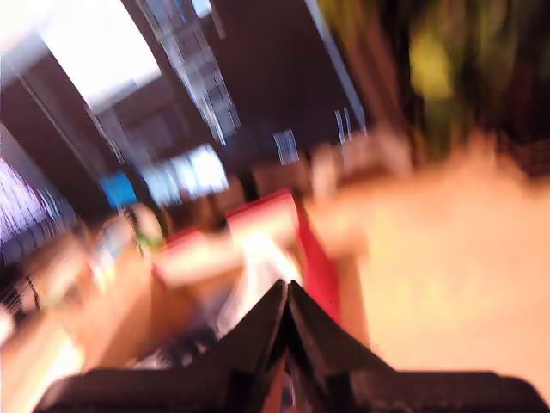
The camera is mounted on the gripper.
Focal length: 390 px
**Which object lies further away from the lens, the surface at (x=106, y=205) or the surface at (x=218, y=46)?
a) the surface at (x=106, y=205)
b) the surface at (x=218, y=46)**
a

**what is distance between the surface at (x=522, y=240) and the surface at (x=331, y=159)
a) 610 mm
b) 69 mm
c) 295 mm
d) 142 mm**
c

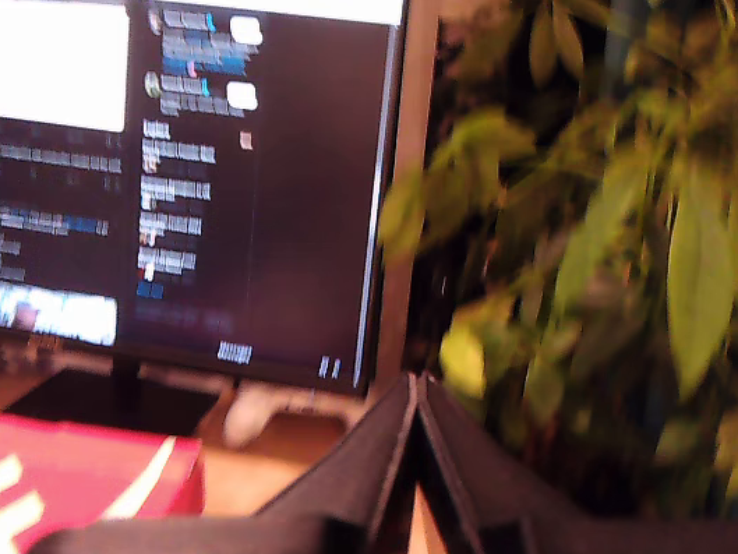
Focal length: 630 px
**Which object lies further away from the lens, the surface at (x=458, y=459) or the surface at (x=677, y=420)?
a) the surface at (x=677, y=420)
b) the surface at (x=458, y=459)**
a

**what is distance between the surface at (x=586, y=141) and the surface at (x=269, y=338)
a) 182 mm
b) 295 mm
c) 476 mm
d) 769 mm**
b

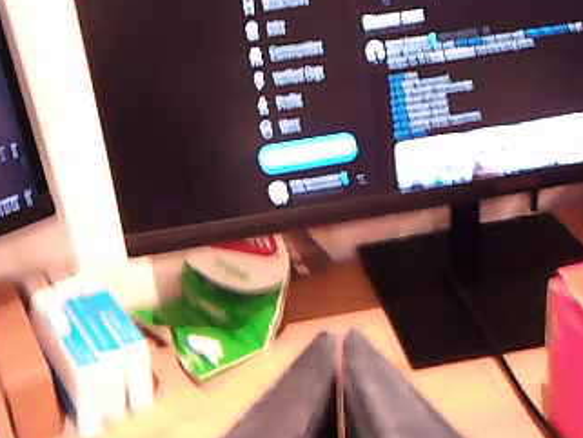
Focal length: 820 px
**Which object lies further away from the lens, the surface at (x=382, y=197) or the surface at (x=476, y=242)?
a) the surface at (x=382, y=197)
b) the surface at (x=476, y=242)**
b

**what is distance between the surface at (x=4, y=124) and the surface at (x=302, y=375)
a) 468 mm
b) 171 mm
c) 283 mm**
a

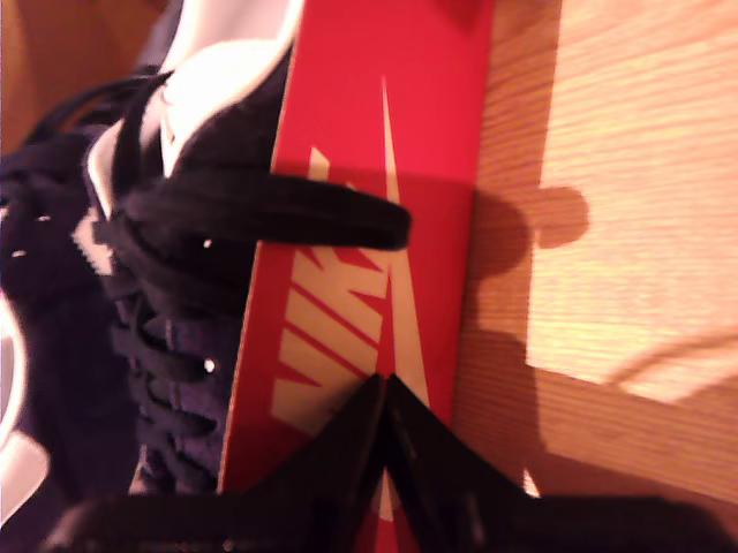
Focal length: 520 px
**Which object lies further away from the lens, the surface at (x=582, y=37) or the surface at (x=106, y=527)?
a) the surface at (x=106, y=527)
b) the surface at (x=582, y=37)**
b

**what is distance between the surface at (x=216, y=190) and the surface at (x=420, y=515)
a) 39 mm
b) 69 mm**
b

